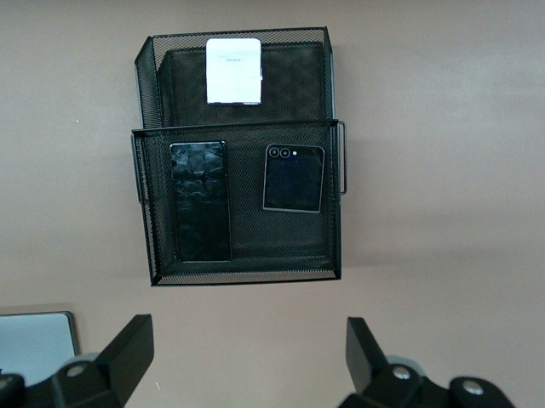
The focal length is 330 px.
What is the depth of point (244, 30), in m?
0.515
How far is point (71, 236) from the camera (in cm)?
57.3
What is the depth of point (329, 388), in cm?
61.1
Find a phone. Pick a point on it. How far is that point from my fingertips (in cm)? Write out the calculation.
Where the fingertips would meet: pixel (252, 325), depth ~ 16.4 cm
Phone: pixel (199, 161), depth ~ 41.9 cm
Forward = object depth - fingertip depth = 41.9 - 16.4 = 25.5 cm
Right of the fingertips ~ -8.4 cm
Down from the fingertips ~ -11.5 cm
Straight-line distance = sqrt(forward**2 + right**2 + down**2) = sqrt(25.5**2 + (-8.4)**2 + (-11.5)**2) = 29.2 cm
